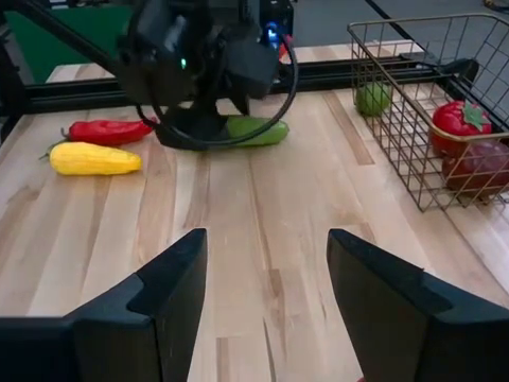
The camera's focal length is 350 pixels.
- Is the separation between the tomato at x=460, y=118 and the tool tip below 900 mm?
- Yes.
